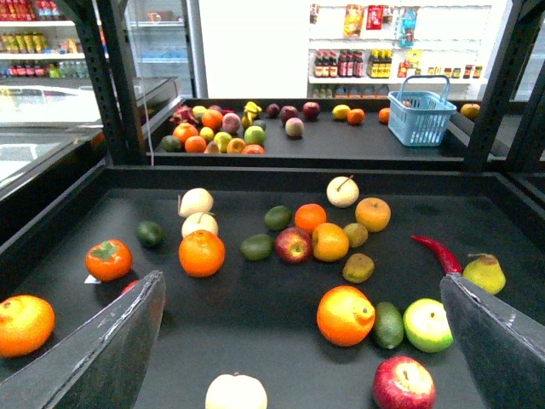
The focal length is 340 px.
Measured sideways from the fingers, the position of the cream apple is 5.7 cm left.
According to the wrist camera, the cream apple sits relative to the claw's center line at 36.6 cm down.
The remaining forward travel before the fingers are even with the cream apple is 18.7 cm.
